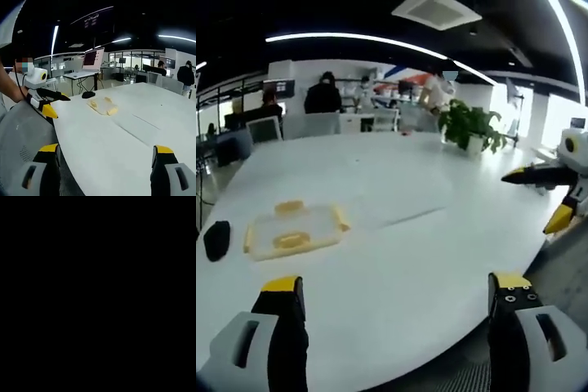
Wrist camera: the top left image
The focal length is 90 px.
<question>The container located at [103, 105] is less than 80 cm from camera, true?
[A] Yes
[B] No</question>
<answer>[A] Yes</answer>
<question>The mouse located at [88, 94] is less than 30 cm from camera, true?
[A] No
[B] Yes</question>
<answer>[A] No</answer>
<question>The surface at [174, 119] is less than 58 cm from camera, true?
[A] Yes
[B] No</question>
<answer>[A] Yes</answer>
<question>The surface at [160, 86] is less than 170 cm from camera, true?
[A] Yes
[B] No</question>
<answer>[A] Yes</answer>
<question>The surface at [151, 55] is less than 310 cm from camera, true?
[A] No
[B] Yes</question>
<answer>[A] No</answer>
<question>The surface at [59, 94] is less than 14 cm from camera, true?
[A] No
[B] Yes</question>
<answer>[A] No</answer>
